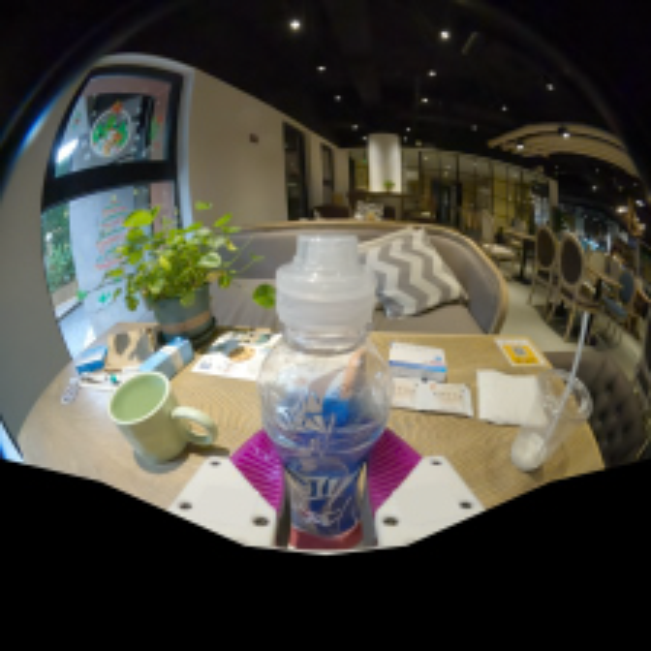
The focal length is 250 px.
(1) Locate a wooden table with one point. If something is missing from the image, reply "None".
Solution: (437, 437)
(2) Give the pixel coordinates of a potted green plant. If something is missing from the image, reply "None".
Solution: (175, 268)
